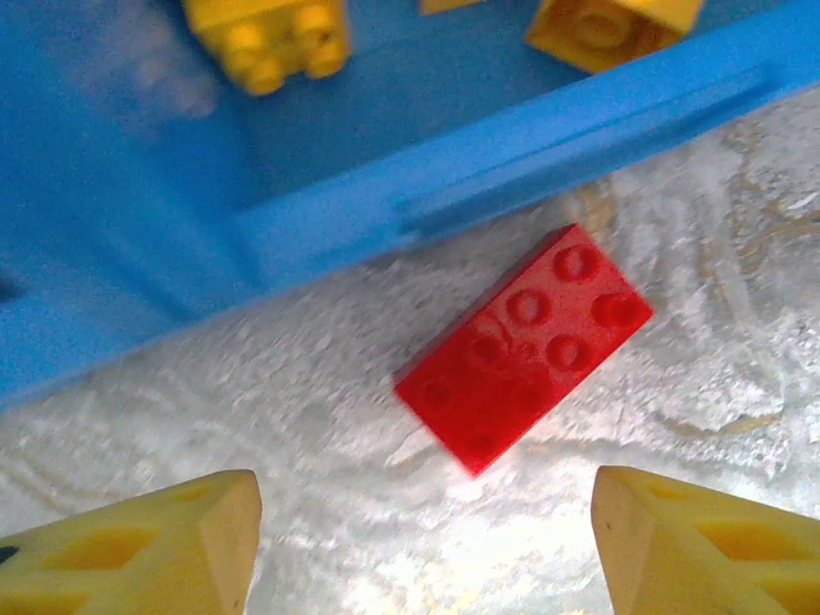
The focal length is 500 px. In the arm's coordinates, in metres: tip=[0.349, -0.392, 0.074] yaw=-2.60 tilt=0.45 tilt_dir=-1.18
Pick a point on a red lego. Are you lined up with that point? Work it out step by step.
Red lego: pixel (565, 308)
Where the gripper would land: (410, 429)
Offset right in the image ≈ 0.039 m
Offset up in the image ≈ 0.035 m
Image right, in the arm's axes = (cos(yaw), sin(yaw)) = (cos(-2.60), sin(-2.60)) = (-0.857, -0.516)
Image up, in the arm's axes = (-sin(yaw), cos(yaw)) = (0.516, -0.857)
Move = offset right × image right + offset up × image up = 0.039 × (-0.857, -0.516) + 0.035 × (0.516, -0.857) = (-0.015, -0.050) m
Goal = tip + move = (0.349, -0.392) + (-0.015, -0.050) = (0.334, -0.442) m
Length of the move = √((-0.015)² + (-0.050)²) = 0.052 m
Lined up (within 0.02 m)? 0.052 ≥ 0.02, so no
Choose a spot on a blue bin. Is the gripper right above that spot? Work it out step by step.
Blue bin: pixel (169, 197)
Where the gripper would land: (410, 429)
Offset right in the image ≈ -0.035 m
Offset up in the image ≈ 0.050 m
Image right, in the arm's axes = (cos(yaw), sin(yaw)) = (cos(-2.60), sin(-2.60)) = (-0.857, -0.516)
Image up, in the arm's axes = (-sin(yaw), cos(yaw)) = (0.516, -0.857)
Move = offset right × image right + offset up × image up = -0.035 × (-0.857, -0.516) + 0.050 × (0.516, -0.857) = (0.056, -0.025) m
Goal = tip + move = (0.349, -0.392) + (0.056, -0.025) = (0.405, -0.417) m
Length of the move = √(0.056² + (-0.025)²) = 0.061 m
Lined up (within 0.02 m)? 0.061 ≥ 0.02, so no
